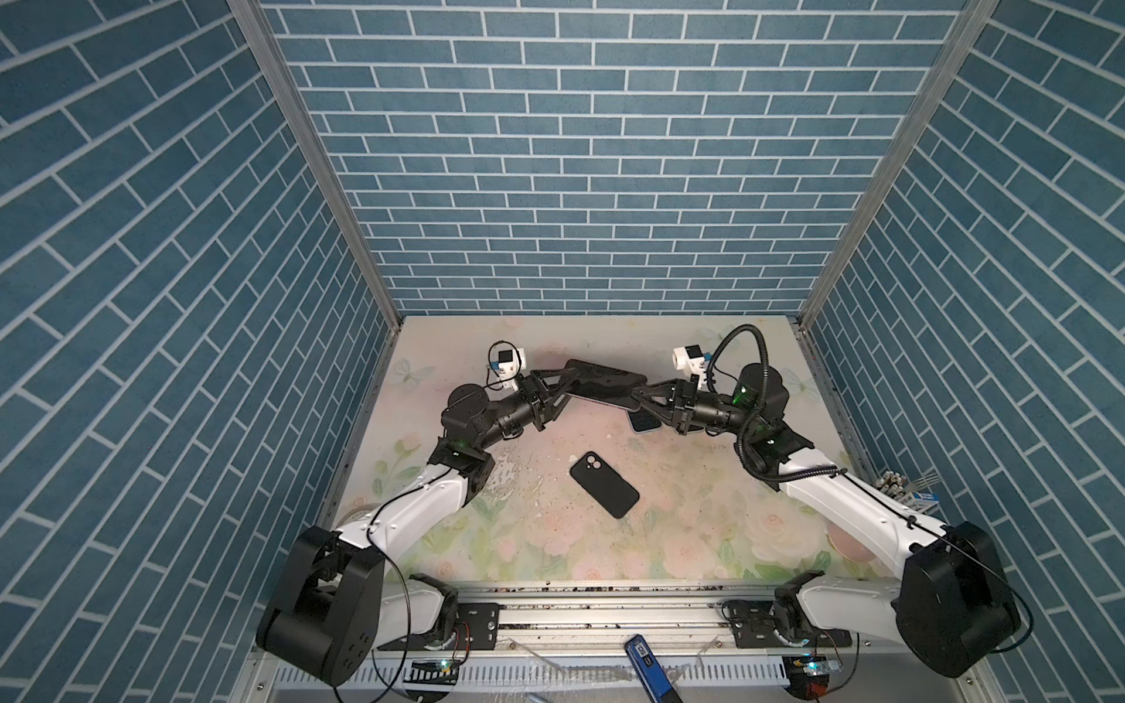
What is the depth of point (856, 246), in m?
1.052
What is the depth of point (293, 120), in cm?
82.8
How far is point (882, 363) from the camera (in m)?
0.963
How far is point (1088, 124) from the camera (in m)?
0.569
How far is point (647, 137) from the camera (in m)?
0.878
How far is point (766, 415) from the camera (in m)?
0.603
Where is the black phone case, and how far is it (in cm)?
(608, 487), 92.7 cm
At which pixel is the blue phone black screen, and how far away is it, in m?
(639, 423), 1.004 m
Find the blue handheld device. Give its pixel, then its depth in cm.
(654, 681), 69.0 cm
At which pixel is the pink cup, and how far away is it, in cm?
(893, 483), 73.1 cm
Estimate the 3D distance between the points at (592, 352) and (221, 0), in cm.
95.2
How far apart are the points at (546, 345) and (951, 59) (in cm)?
99.6
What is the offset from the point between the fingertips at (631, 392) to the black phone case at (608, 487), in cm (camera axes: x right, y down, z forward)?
-2.8, 21.9, 20.8
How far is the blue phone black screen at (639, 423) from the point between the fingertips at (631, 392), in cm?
30.4
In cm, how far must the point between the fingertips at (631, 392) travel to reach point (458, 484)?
30.5
